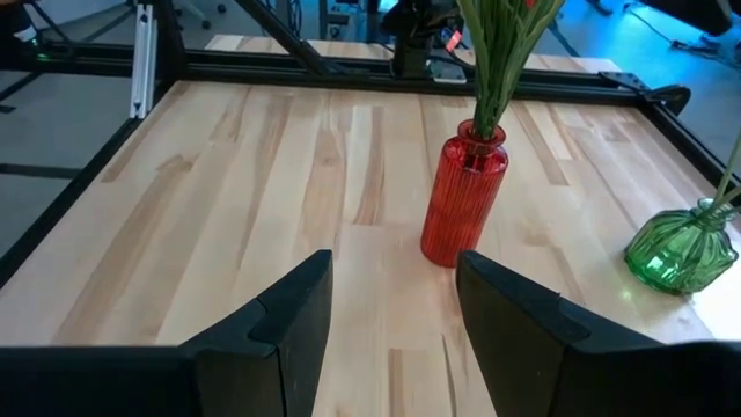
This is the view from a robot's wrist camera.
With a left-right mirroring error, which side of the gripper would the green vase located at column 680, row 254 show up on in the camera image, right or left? left
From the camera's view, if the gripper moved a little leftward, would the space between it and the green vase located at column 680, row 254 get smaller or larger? larger
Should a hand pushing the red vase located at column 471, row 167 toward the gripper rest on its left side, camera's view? no
